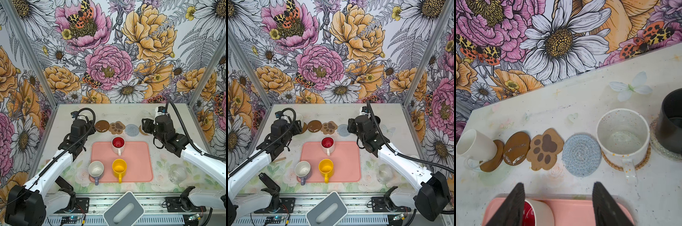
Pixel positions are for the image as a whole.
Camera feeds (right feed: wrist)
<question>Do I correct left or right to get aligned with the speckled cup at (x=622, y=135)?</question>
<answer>Pretty sure it's right.</answer>
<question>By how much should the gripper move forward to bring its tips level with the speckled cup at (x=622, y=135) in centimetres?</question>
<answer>About 20.2 cm along the axis.</answer>
